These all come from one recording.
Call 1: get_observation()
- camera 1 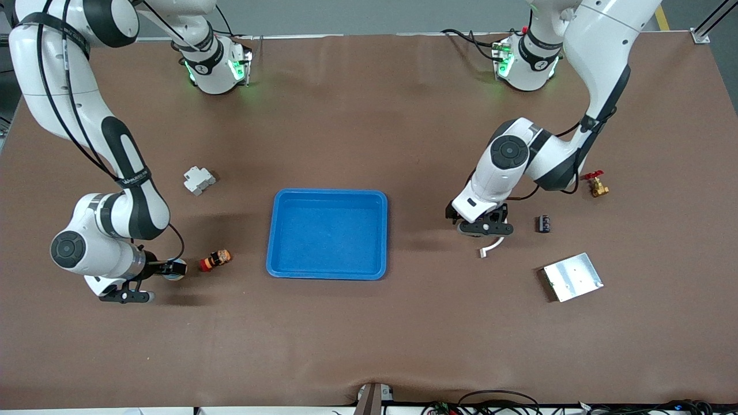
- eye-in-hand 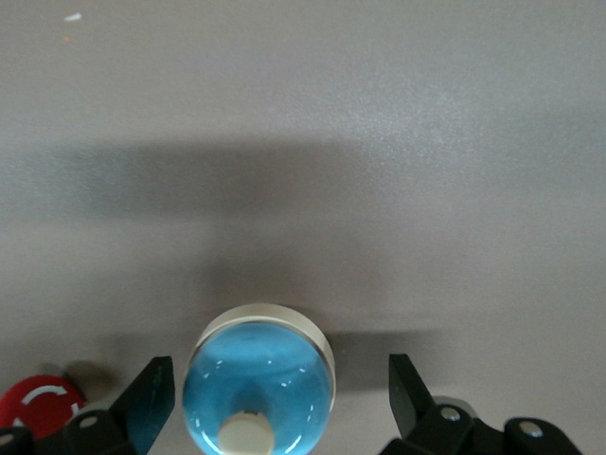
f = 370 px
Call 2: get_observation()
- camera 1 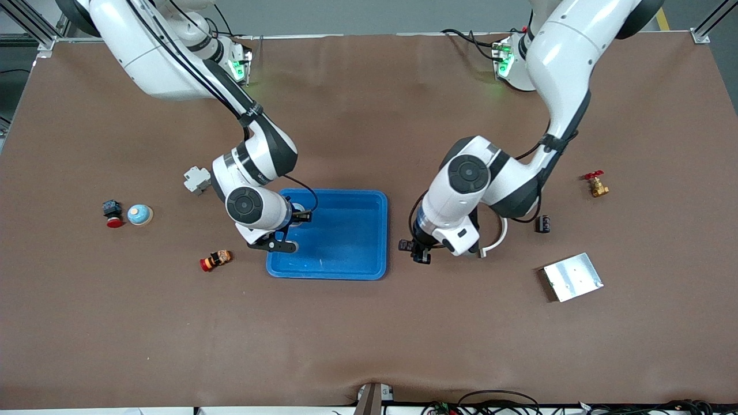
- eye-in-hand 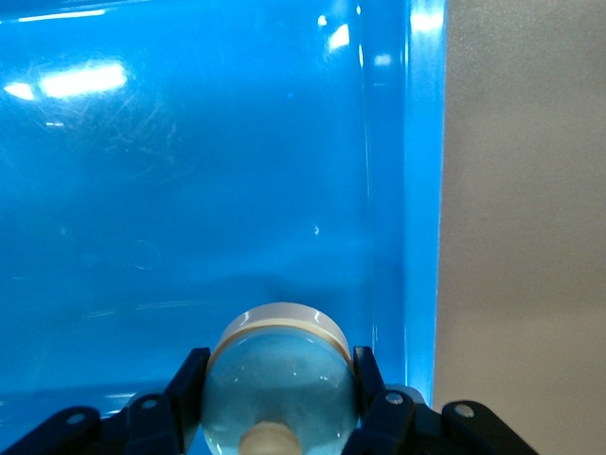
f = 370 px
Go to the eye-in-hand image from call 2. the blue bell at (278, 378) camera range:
12 cm.
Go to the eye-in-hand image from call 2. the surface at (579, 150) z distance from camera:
16 cm.
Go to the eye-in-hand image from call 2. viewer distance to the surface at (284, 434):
11 cm.
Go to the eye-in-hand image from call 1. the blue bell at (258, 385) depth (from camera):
13 cm.
